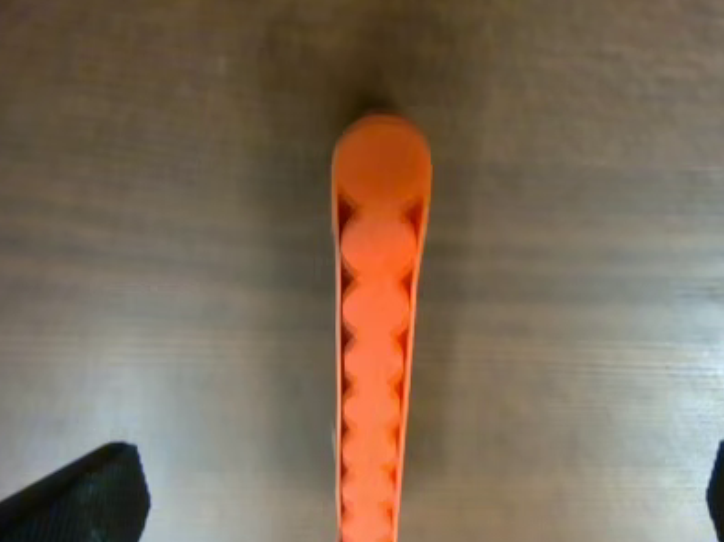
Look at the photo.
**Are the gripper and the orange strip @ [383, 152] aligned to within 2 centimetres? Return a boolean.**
False

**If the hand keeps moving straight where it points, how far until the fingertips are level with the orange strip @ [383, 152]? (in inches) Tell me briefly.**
Looking down the gripper's axis, the fingertips are behind the orange strip @ [383, 152] by 1.3 inches.

